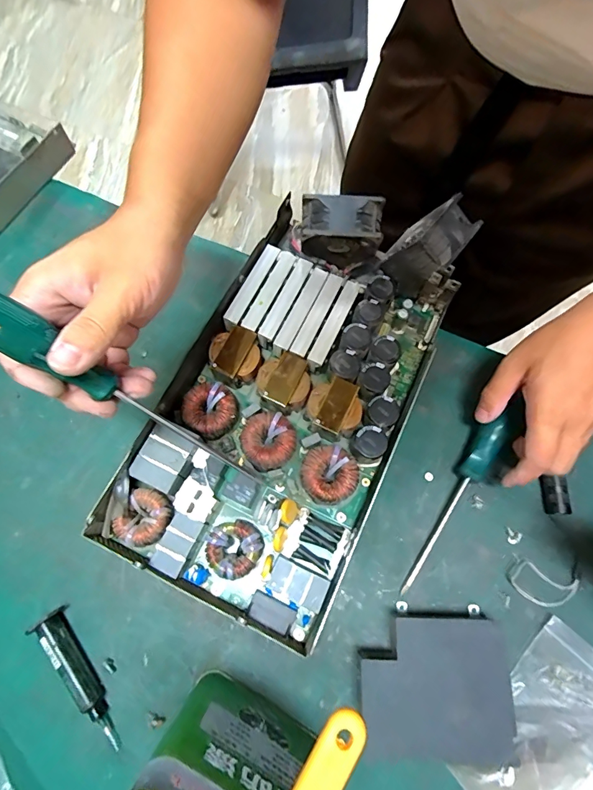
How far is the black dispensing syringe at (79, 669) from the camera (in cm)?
33.2
